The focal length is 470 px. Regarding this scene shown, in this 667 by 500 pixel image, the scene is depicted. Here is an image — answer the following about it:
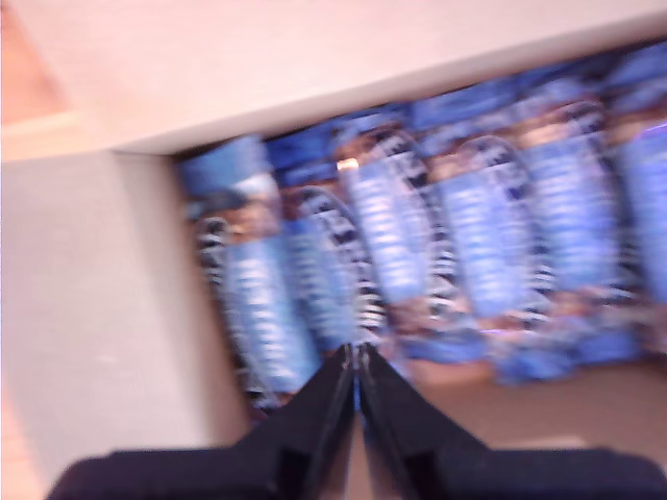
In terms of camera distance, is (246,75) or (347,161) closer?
(246,75)

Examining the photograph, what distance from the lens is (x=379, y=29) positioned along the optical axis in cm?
13.7

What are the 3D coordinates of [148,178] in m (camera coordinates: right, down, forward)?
(-0.074, -0.030, 0.181)

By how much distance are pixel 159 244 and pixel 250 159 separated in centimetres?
5.0

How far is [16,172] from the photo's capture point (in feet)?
0.459

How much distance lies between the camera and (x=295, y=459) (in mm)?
64

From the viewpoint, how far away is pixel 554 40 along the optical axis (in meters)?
0.142

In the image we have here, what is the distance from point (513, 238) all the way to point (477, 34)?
10.3cm

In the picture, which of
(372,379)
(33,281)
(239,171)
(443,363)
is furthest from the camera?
(443,363)

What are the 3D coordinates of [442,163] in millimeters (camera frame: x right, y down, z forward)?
(46, -42, 214)

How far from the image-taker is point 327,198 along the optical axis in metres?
0.222

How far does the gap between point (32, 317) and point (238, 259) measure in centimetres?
7.7

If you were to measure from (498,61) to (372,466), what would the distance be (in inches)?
5.28

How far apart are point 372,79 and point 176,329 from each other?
0.374 feet

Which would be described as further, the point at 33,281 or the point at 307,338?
the point at 307,338

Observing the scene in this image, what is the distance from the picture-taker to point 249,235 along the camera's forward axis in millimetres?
197

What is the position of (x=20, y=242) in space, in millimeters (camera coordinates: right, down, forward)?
(-94, -4, 139)

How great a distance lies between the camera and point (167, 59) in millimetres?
143

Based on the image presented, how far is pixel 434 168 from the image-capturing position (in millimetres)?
215

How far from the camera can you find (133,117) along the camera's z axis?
0.505 ft

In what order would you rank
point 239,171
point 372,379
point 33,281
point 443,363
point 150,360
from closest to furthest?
point 372,379 → point 33,281 → point 150,360 → point 239,171 → point 443,363

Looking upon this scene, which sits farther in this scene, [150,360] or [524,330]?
[524,330]
